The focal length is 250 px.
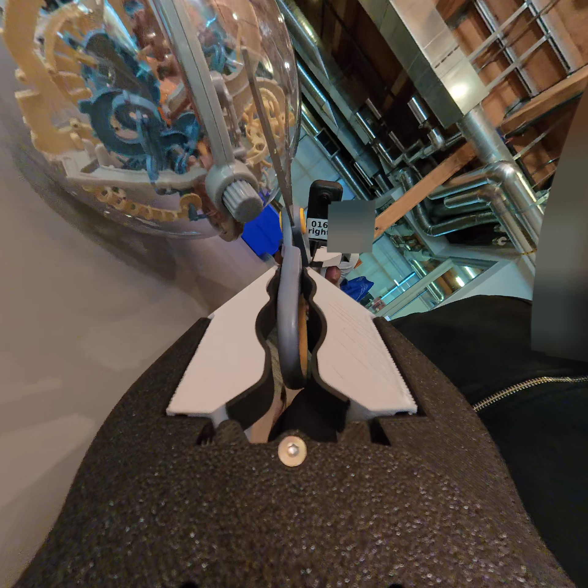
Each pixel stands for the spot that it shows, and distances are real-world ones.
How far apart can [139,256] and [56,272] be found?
2.95 inches

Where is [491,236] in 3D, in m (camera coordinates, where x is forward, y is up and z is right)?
(3.330, 0.775, 2.661)

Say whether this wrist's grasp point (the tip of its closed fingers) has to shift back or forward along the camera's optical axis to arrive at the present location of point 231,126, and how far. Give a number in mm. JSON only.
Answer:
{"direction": "back", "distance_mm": 41}

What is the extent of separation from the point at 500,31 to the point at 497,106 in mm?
716

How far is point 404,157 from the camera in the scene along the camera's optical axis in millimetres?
3885

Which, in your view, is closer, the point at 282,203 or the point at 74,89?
the point at 74,89

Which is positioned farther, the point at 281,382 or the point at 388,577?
the point at 281,382

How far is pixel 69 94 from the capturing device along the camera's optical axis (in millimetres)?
104

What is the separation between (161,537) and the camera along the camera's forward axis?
4.1 centimetres

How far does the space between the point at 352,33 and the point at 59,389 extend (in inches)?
197.01

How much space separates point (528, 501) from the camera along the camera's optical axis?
0.17 meters

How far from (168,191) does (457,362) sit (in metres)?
0.33

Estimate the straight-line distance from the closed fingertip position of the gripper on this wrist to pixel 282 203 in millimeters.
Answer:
541

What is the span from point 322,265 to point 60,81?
0.20 m

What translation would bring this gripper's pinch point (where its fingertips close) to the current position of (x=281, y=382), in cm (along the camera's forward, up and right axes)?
(12.5, -11.4, -1.4)

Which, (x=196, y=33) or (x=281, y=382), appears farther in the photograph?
(x=281, y=382)

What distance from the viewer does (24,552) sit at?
6.8 cm

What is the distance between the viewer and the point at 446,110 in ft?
7.64

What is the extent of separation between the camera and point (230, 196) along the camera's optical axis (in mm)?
111

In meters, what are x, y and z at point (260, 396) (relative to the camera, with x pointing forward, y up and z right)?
(0.071, -0.029, -0.010)

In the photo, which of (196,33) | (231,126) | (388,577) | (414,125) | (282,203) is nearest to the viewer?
(388,577)

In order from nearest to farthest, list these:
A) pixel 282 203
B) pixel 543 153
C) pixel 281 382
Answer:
pixel 281 382 < pixel 282 203 < pixel 543 153

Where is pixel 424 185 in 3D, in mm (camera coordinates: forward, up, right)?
(2843, 1255, 1509)

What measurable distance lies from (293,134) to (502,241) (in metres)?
3.90

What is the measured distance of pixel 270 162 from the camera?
5.41 inches

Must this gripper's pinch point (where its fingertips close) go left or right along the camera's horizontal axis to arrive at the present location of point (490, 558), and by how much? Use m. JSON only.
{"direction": "right", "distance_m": 0.031}

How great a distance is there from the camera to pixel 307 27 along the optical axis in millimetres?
3916
